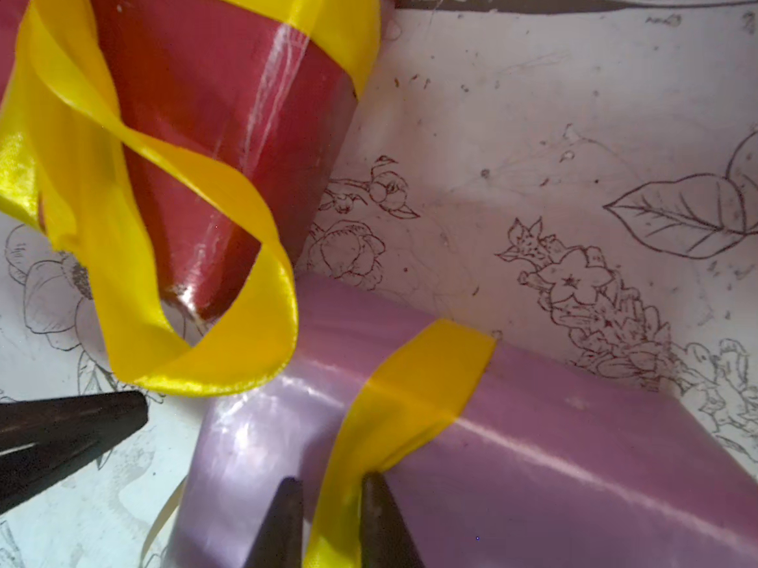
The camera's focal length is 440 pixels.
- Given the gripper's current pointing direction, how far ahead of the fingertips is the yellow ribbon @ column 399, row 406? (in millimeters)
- Roughly 7 mm.
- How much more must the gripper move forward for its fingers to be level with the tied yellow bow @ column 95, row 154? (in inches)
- Roughly 1 in.
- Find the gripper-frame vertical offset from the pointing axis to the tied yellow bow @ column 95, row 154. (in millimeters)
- Shift 64 mm up.
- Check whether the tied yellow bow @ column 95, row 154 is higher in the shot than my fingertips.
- Yes.
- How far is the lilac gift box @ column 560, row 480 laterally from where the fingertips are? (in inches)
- About 2 in to the right.
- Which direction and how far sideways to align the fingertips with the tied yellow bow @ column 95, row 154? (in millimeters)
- My estimate is 51 mm to the left.
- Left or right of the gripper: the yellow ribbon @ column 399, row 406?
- The yellow ribbon @ column 399, row 406? right.
